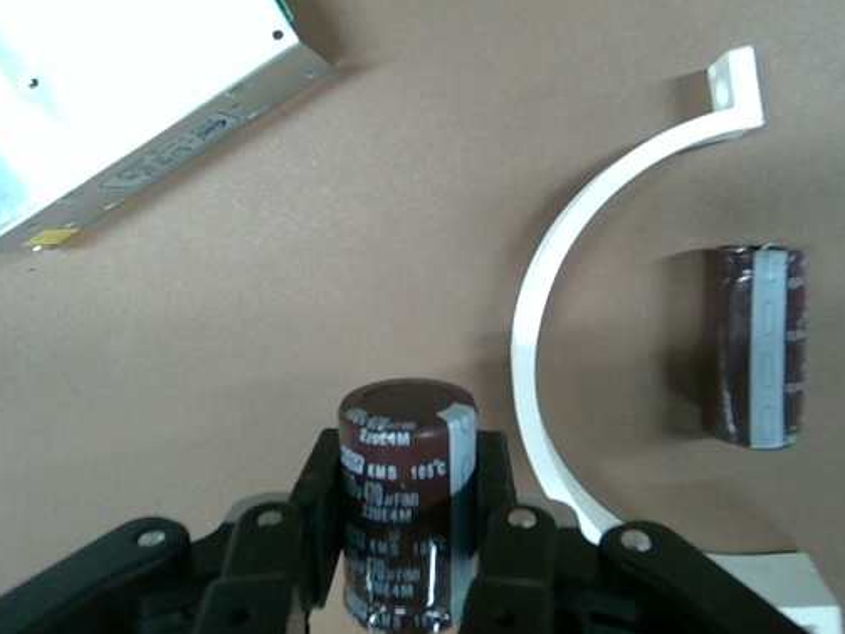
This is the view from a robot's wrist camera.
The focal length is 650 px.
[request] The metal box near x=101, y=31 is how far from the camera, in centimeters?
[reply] approximately 19.6 cm
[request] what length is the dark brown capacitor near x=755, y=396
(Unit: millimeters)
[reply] approximately 62 mm
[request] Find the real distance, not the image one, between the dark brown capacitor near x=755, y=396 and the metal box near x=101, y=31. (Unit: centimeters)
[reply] approximately 22.9 cm
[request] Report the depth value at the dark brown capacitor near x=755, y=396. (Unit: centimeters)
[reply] approximately 19.9 cm
